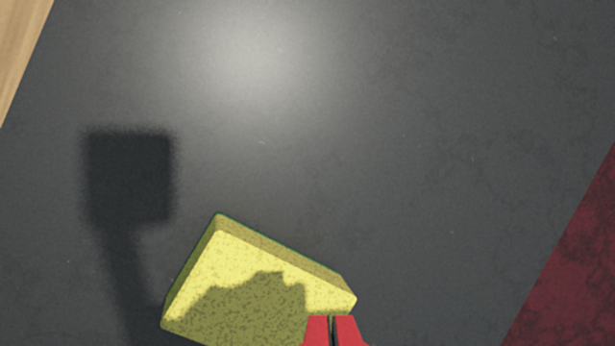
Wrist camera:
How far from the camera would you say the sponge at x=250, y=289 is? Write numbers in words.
twenty-two centimetres

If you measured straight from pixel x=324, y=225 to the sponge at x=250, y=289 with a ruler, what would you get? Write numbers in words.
seven centimetres

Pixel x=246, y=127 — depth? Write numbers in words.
twenty-four centimetres

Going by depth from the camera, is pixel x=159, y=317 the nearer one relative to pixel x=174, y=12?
no

